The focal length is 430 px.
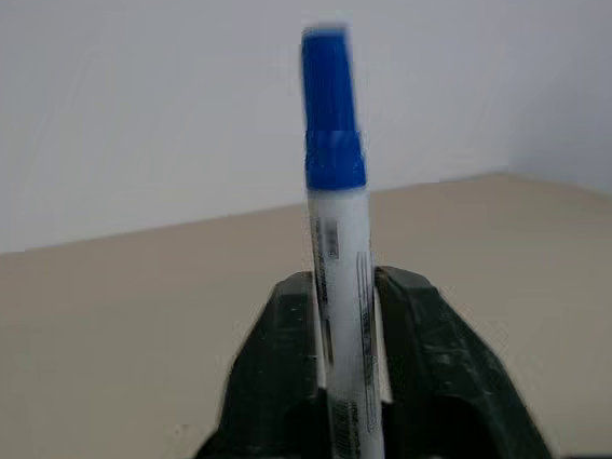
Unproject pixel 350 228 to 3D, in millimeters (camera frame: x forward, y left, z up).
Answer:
(88, -9, 0)

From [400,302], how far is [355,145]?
0.105 ft

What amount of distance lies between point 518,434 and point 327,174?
0.054 meters

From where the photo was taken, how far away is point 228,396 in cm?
6.4

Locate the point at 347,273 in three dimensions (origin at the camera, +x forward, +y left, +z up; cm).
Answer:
(9.0, -0.9, -0.9)

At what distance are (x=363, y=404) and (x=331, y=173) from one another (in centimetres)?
5.3

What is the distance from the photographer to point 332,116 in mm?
83

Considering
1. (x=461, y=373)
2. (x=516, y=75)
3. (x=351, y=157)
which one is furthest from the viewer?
(x=516, y=75)

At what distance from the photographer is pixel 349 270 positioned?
0.090 meters

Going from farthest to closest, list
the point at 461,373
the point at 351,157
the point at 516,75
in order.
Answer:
the point at 516,75 → the point at 351,157 → the point at 461,373

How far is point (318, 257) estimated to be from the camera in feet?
0.300

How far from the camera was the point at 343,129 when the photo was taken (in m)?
0.083

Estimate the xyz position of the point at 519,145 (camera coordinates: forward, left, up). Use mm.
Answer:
(899, -450, 177)

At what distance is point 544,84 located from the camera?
2.844ft

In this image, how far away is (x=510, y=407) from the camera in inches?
2.49

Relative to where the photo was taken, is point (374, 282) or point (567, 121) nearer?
point (374, 282)

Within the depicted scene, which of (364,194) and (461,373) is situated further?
(364,194)

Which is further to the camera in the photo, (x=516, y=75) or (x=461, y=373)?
(x=516, y=75)

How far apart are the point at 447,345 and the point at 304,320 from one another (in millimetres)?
25

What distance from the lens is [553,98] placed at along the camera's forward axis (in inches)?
35.13

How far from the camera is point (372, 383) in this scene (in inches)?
3.80

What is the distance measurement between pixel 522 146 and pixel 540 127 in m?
0.055

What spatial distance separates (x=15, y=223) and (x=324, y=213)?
54.4 cm
